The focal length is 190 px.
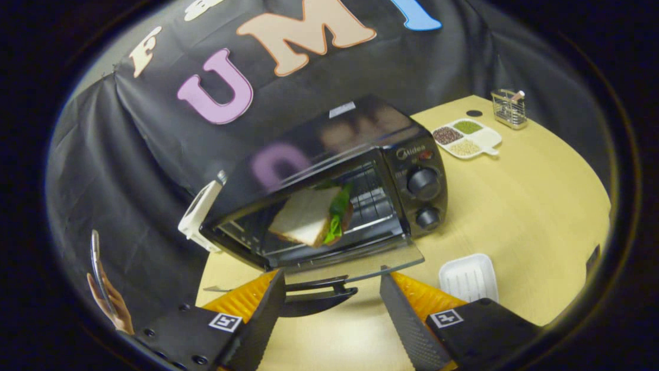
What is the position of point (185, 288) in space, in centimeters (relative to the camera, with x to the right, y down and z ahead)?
(-64.5, 50.5, 55.7)

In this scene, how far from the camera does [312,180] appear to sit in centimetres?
18.7

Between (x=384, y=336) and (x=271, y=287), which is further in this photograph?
(x=384, y=336)

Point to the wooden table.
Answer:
(532, 213)

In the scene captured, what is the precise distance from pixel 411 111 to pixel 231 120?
0.664 meters

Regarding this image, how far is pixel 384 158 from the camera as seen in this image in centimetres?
17.4

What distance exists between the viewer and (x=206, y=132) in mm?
653

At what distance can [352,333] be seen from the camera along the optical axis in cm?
19.6

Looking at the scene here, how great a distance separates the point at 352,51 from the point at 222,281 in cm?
87.3

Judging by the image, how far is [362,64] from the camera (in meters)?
0.500

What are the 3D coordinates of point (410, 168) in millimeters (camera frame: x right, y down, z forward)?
(80, -20, 180)

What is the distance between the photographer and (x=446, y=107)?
21.58 inches

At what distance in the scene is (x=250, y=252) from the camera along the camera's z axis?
28.9cm

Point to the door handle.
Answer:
(315, 298)

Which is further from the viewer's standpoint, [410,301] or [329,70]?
[329,70]

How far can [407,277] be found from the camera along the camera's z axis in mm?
114

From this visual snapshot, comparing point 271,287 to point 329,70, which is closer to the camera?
point 271,287

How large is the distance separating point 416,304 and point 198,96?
0.864m

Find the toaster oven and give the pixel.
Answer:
[336,183]

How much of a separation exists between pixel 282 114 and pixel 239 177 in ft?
1.407
